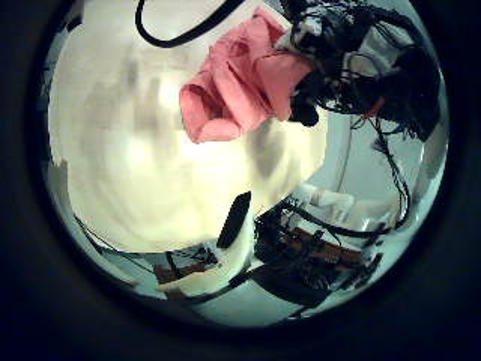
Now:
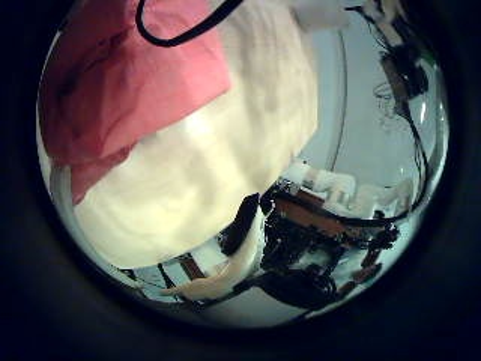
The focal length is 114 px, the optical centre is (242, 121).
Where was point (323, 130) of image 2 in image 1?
[327, 170]
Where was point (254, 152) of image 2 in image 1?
[285, 160]
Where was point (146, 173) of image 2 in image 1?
[235, 148]
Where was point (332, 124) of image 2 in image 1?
[336, 165]
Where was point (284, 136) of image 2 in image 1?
[301, 158]
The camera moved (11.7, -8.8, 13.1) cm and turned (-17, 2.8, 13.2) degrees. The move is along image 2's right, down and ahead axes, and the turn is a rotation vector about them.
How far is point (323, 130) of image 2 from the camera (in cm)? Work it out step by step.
In image 1: (327, 170)
Lens distortion: too large to triangulate
Depth by eye ≈ 101.9 cm
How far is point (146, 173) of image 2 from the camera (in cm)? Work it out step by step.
In image 1: (235, 148)
Lens distortion: too large to triangulate
Depth by eye ≈ 12.4 cm
